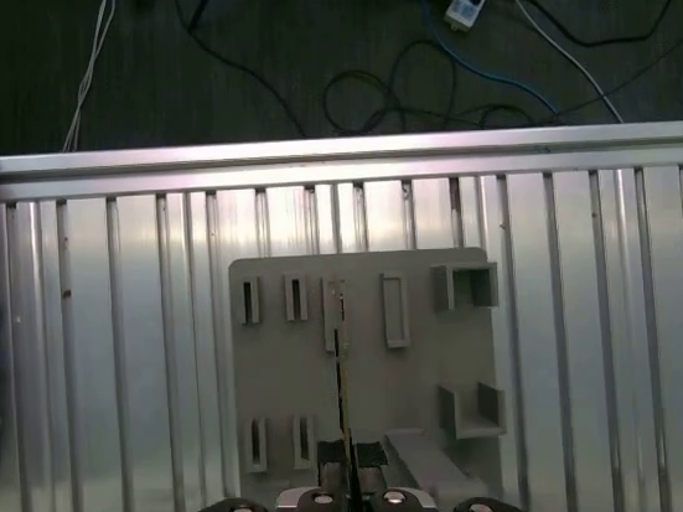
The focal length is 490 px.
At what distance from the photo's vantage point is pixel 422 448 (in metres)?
0.34

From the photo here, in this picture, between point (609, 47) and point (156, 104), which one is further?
point (609, 47)

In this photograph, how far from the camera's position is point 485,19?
4.358 feet

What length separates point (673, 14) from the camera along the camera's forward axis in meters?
1.39

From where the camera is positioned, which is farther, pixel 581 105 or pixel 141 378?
pixel 581 105

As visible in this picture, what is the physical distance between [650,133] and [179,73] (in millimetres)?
1120

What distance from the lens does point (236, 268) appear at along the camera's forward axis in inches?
15.16

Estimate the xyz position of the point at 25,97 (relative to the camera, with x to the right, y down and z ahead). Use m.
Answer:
(-0.803, -0.403, 1.214)

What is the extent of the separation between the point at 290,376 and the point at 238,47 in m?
1.11

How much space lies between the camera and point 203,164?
0.40 metres

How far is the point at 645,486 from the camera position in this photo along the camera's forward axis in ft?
1.33

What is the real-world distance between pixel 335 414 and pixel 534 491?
0.18 m

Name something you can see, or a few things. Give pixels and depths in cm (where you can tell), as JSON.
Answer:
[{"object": "floor", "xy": [419, 72], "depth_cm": 130.2}, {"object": "grey fixture plate", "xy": [419, 345], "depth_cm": 39.2}, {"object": "ram", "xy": [345, 382]}]

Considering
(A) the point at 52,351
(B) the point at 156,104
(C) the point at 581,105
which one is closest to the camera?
(A) the point at 52,351

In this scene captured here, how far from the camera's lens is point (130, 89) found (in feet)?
4.04

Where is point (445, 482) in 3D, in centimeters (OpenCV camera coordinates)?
(5.6, 12.1, 26.0)

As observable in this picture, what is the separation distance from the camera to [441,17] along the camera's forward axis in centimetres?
131.9

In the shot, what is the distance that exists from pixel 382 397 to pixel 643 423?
0.22 meters
